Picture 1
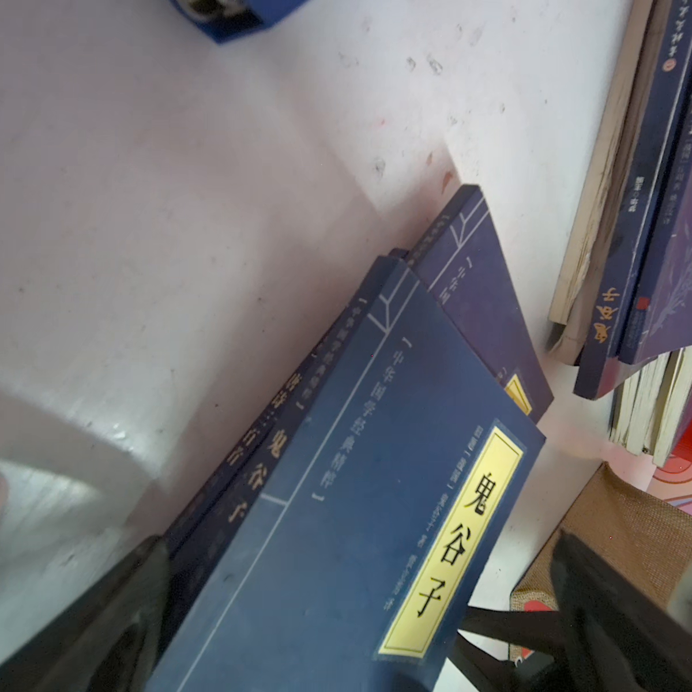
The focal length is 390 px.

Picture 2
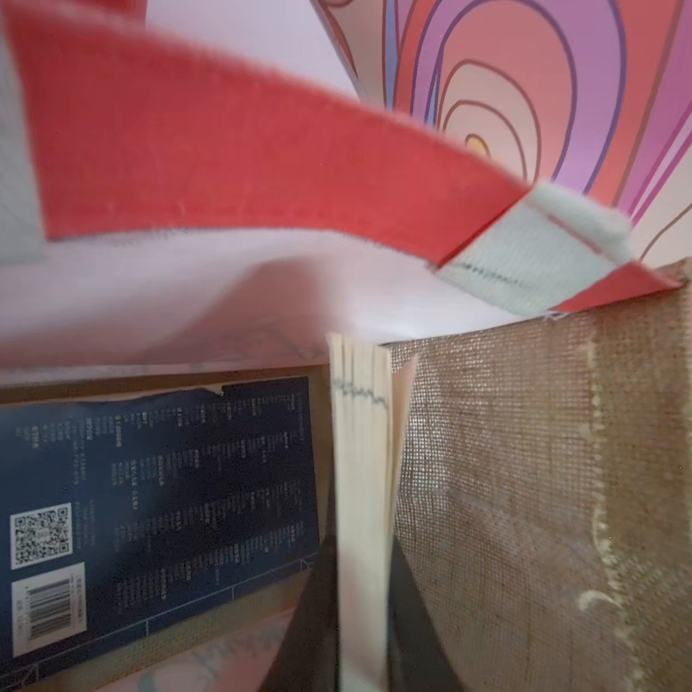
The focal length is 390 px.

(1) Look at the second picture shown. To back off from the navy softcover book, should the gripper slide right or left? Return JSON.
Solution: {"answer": "right"}
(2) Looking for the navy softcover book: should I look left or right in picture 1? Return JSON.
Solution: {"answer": "right"}
